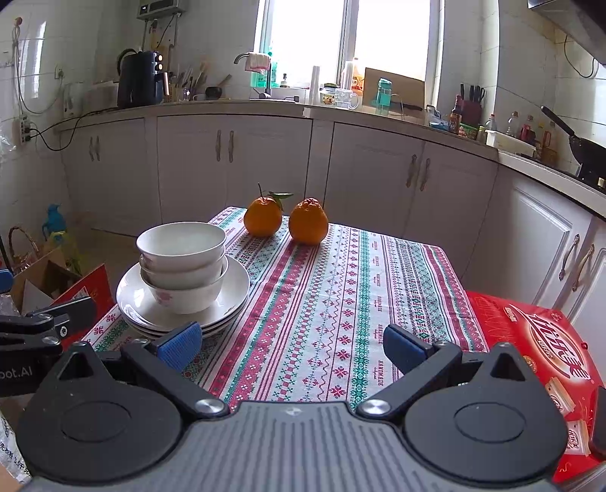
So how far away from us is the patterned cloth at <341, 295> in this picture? around 44.6 cm
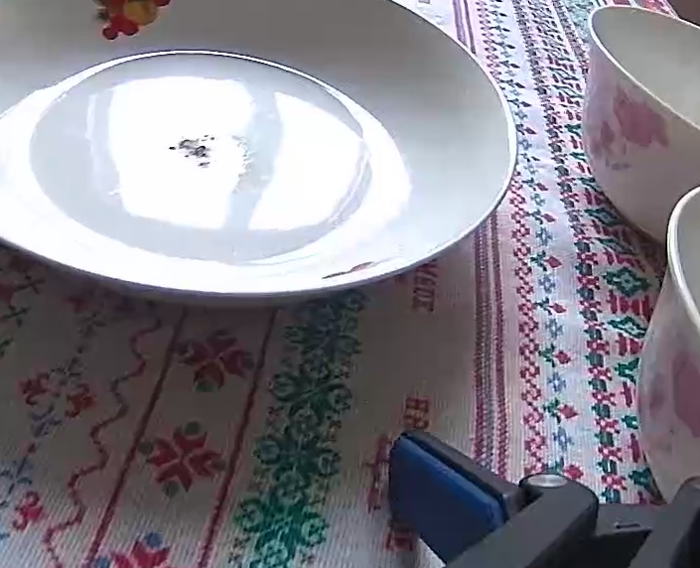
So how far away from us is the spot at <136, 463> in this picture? around 15.0 cm
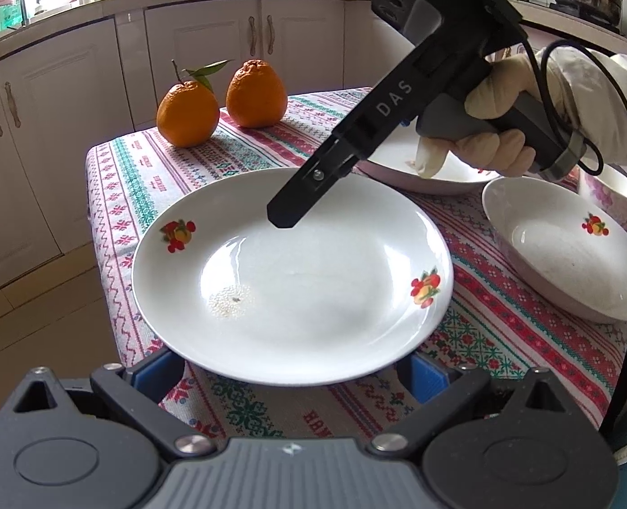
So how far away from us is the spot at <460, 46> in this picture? around 13.6 cm
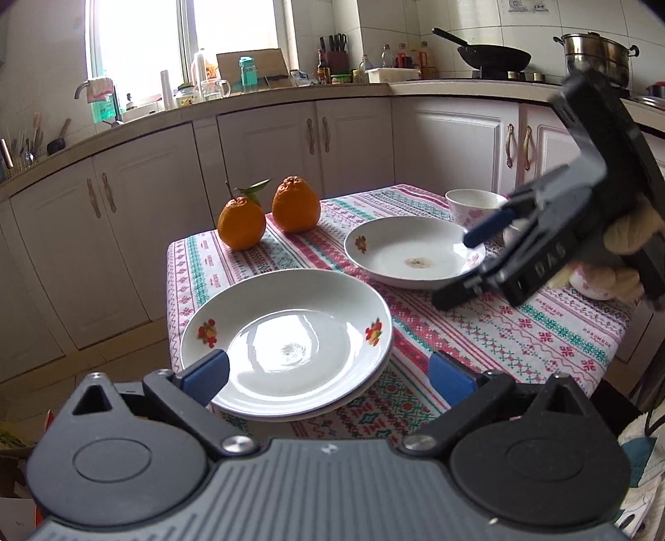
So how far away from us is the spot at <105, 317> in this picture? around 97.9 cm
